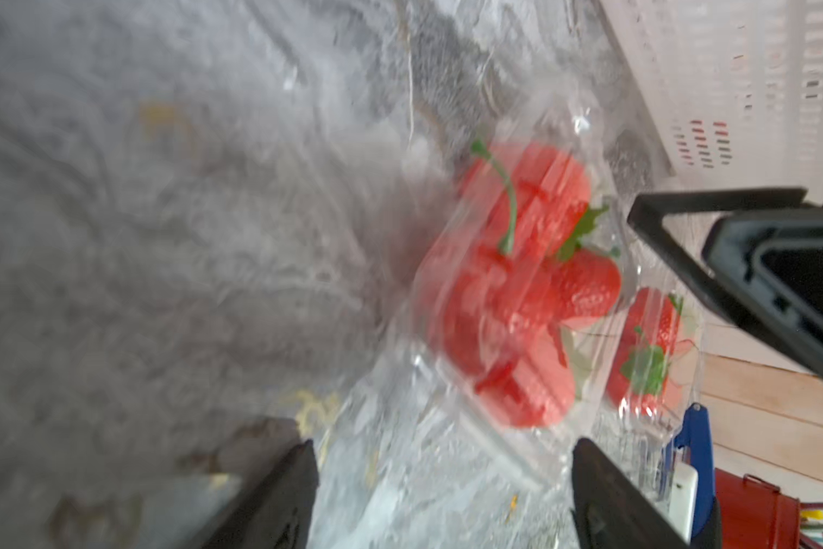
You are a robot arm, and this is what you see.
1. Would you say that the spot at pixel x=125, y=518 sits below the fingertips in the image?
Yes.
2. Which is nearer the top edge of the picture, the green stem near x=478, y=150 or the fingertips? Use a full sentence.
The green stem near x=478, y=150 is nearer the top of the picture than the fingertips.
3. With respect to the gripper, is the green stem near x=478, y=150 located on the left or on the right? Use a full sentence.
Relative to the gripper, the green stem near x=478, y=150 is on the right.
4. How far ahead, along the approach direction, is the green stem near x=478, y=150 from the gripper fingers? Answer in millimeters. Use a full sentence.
Projected onto the approach axis, the distance from the fingertips to the green stem near x=478, y=150 comes to 78mm.
